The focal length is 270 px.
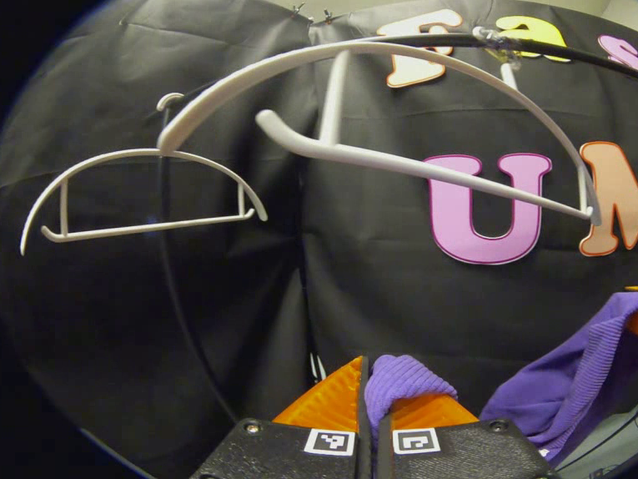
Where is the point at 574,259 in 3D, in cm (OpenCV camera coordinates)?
(53.1, 5.6, 37.0)

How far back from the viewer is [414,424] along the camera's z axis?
7.1 cm

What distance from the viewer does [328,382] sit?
109mm

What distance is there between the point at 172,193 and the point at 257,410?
610mm

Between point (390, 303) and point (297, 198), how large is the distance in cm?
40.2

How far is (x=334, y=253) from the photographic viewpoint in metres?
0.705

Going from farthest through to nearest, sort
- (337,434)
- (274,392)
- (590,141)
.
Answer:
(274,392) → (590,141) → (337,434)

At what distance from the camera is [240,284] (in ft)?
1.932

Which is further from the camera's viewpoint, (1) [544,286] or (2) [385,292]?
(2) [385,292]

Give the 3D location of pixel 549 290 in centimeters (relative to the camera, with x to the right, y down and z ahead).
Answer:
(48.5, 13.4, 40.6)

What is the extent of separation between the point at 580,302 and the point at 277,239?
760mm

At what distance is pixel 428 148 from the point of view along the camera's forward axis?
0.551m

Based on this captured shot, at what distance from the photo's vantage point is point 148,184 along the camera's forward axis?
1.255 feet

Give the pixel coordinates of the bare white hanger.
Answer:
[375,98]

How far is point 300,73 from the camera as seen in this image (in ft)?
2.277

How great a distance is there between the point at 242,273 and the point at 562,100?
883 millimetres

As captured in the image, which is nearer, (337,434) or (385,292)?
(337,434)

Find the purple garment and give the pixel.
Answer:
[568,382]

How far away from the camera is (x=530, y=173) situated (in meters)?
0.416
